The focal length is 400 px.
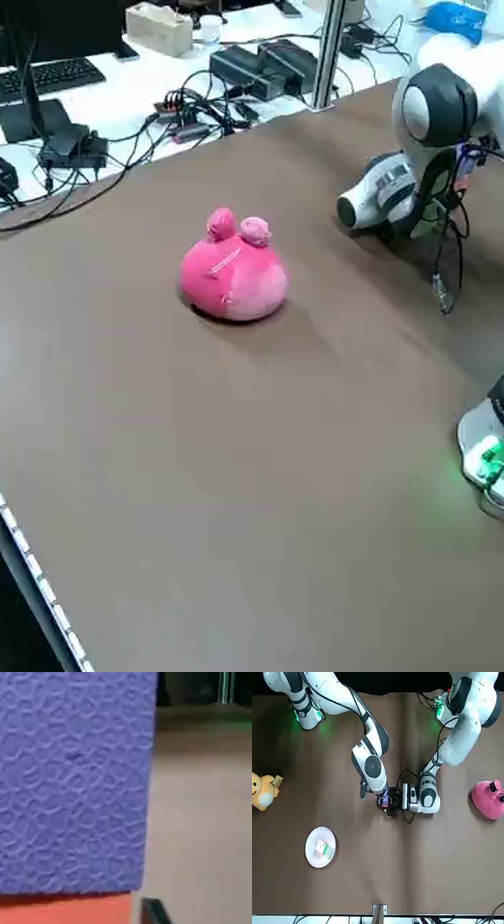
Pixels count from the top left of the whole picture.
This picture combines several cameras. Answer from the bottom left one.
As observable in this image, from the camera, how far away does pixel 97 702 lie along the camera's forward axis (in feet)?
0.30

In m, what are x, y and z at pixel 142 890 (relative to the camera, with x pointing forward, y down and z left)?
(0.227, 0.050, -0.008)

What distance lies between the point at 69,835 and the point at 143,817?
0.064 ft

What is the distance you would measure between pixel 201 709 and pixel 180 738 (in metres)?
0.55

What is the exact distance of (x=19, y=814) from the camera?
0.311 feet

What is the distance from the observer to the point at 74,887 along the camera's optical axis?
0.340 ft

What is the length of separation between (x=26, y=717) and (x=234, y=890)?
0.18 meters

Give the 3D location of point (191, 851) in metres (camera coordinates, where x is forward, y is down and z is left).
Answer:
(0.279, 0.035, -0.042)

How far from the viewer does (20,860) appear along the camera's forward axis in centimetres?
9.8

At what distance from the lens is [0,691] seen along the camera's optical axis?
0.284ft

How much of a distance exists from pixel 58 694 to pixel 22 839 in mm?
36

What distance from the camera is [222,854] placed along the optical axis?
0.28 meters

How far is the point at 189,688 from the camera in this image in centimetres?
17.3

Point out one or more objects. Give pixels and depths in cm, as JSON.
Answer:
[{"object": "purple foam block", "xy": [24, 765], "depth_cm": 9.2}]

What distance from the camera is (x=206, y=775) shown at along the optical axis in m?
0.47

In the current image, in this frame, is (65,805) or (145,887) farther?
(145,887)

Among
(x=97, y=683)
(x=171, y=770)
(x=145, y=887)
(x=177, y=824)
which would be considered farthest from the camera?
(x=171, y=770)

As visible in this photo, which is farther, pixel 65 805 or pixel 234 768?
pixel 234 768
